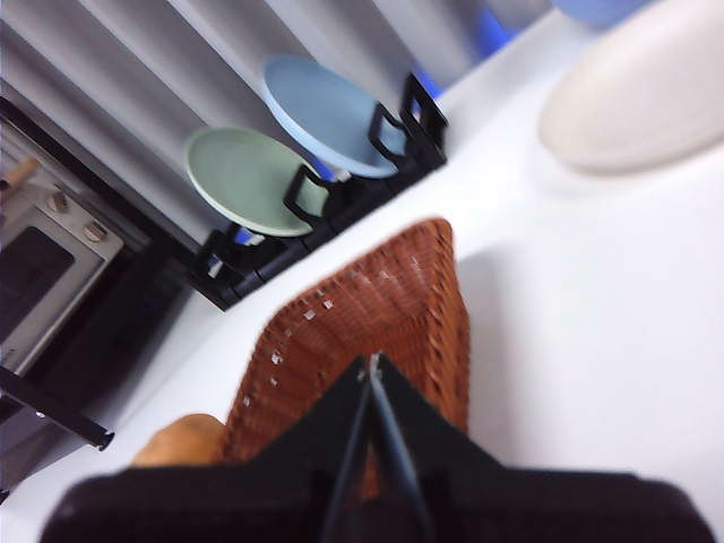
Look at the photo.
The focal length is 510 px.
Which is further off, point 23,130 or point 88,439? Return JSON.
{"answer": "point 23,130"}

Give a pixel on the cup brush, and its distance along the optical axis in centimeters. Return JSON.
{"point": null, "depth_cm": null}

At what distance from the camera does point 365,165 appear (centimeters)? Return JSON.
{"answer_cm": 57.1}

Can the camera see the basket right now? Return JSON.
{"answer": true}

